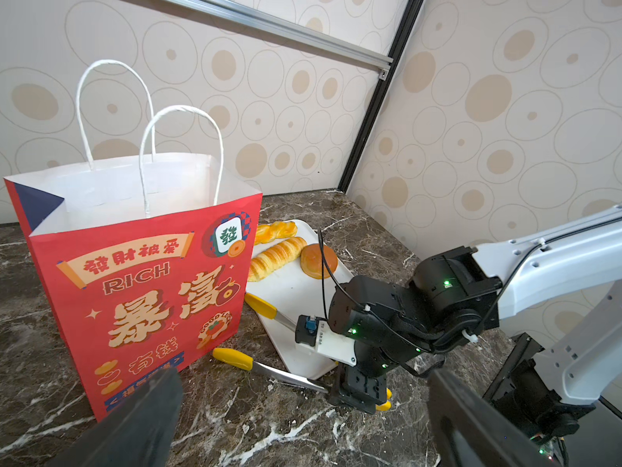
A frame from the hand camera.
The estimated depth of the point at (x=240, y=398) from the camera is 38.9 cm.
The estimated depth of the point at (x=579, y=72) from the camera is 56.6 cm.
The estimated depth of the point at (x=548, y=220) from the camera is 64.4 cm.
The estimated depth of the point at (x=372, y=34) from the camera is 76.4 cm.
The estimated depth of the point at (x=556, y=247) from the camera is 26.6 cm.
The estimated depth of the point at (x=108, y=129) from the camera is 53.1 cm.
